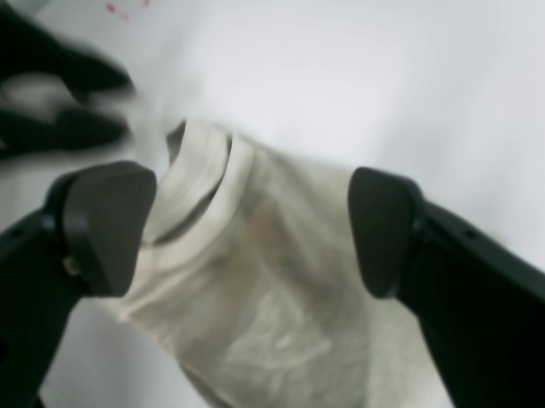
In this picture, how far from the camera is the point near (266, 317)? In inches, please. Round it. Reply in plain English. 10 inches from the camera.
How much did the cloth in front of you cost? I can't tell its price from a photo.
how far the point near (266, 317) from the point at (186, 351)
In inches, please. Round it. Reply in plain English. About 3 inches apart.
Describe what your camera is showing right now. A rumpled greyish-beige cloth lies on a pale surface, with dark gripper fingers on both sides and another blurry black shape at the upper left.
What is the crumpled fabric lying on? A pale, whitish surface.
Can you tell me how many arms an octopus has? An octopus has eight arms.
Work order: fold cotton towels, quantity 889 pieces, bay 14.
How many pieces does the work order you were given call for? 889 pieces.
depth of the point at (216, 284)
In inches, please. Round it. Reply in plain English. The point at (216, 284) sits about 10 inches away.
